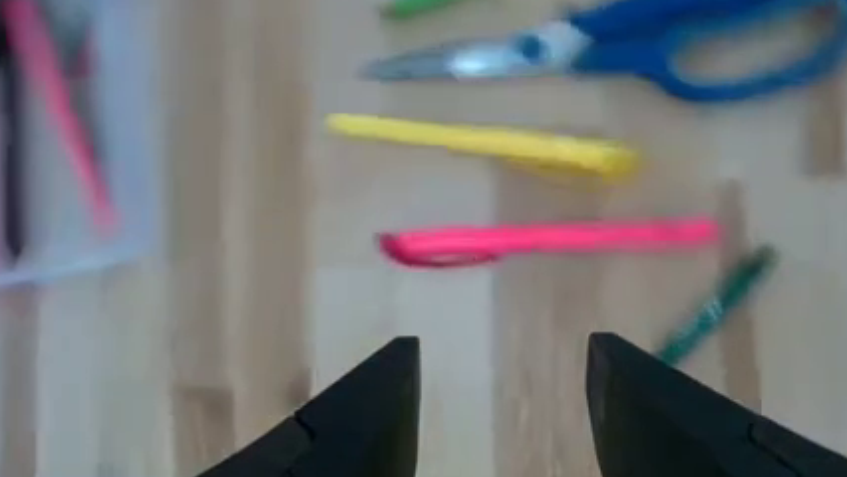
Operator: Were the small green marker @ <712, 307> and the yellow marker @ <484, 146> swapped, would the camera then see the small green marker @ <712, 307> to the right or left of the yellow marker @ <484, 146>?
Robot: Left
Operator: In standard pixel coordinates, does the small green marker @ <712, 307> have a smaller x-coordinate than the pink marker @ <543, 243>?
Robot: No
